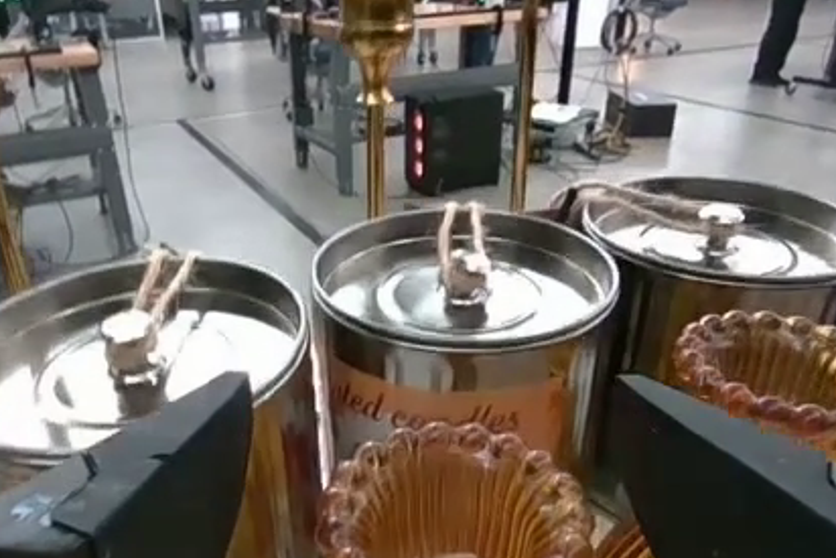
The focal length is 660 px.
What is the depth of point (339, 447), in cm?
16.2
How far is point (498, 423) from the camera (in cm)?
14.1
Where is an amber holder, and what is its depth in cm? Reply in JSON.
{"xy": [455, 530], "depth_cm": 10.6}
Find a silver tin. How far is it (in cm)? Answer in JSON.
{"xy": [27, 404], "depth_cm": 12.7}
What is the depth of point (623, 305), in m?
0.175
